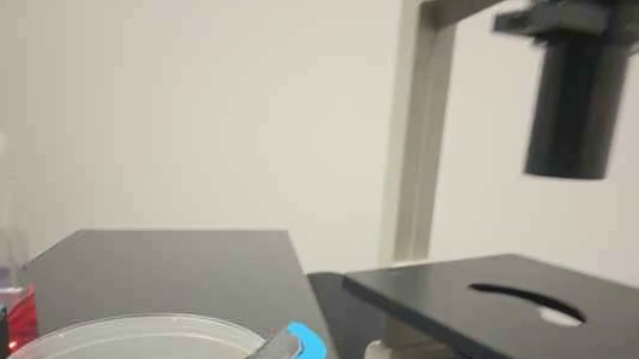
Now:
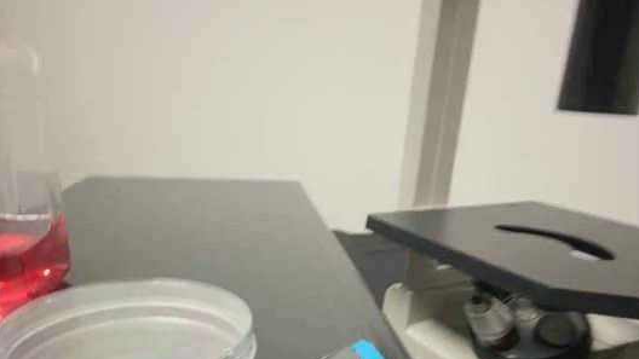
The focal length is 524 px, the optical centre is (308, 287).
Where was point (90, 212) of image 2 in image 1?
[72, 269]
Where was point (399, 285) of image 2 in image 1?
[379, 342]
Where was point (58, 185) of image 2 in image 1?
[24, 255]
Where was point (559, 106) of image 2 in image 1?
[526, 171]
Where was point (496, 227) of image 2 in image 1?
[470, 287]
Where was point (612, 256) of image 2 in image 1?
[583, 319]
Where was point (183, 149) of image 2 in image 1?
[180, 194]
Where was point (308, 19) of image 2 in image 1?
[301, 70]
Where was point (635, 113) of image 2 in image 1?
[602, 176]
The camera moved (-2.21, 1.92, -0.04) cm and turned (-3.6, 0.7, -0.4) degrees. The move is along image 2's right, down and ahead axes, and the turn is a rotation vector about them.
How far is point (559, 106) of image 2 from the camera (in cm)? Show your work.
In image 1: (526, 171)
Lens distortion: small
Without the rotation = (526, 171) rotated by (3.6, -0.7, 0.4) degrees = (523, 138)
Parallax in x = 523 - 559 = -36 px
Pixels from centre = 523 - 308 = 215 px
Depth = (focal length * move right - pixels from centre * move ahead) / parallax = (524 * (-2.21) - 215 * (-0.04)) / (-36) = (-1158.04 - (-8.6)) / (-36) = -1149.44 / (-36) = 31.9 cm
